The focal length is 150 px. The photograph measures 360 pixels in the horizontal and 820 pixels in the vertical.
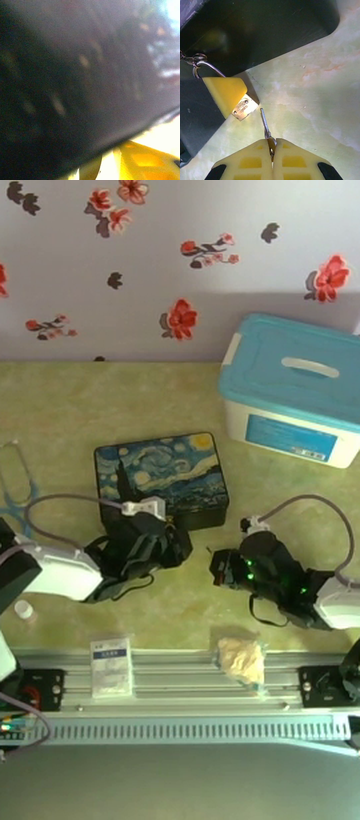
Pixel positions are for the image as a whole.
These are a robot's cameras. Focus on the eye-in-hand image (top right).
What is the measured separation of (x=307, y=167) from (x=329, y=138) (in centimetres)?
5.4

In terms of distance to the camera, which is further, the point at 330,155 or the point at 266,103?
the point at 266,103

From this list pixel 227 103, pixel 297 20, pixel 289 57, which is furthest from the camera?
pixel 289 57

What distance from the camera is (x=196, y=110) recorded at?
4.20 inches

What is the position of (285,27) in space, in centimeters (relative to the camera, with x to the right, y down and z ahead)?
(1.1, -4.5, 10.4)

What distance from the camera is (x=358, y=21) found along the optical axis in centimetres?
10.8

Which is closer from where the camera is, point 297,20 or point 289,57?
point 297,20

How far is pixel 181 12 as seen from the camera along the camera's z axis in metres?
0.102

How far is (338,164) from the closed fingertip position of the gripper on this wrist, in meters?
0.050

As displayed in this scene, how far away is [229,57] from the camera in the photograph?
0.142 meters

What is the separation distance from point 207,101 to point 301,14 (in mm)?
91

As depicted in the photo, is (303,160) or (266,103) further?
(266,103)

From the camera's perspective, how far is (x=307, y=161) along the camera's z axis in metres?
0.065

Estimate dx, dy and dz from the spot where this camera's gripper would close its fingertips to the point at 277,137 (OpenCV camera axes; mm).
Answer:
(6, 7, 43)

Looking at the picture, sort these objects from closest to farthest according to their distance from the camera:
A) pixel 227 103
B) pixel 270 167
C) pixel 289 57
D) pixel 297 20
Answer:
pixel 270 167
pixel 297 20
pixel 227 103
pixel 289 57

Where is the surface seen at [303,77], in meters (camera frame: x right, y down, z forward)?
(0.030, -0.011, 0.129)

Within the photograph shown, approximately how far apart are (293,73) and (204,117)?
3.33 inches

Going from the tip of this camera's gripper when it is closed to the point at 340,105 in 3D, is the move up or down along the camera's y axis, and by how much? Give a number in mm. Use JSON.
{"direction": "up", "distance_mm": 25}

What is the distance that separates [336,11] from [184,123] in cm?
13.7

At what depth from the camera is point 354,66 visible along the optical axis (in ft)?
0.342

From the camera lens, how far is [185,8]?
0.097 m

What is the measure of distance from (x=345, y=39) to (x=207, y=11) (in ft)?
0.322

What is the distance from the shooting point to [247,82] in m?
0.175

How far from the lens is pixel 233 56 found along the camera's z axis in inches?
5.53

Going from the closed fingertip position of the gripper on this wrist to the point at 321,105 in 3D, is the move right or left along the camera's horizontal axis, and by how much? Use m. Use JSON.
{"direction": "right", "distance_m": 0.040}

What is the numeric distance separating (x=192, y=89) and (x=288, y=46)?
0.088 metres

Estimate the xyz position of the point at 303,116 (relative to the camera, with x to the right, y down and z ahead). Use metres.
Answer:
(0.029, 0.022, 0.123)
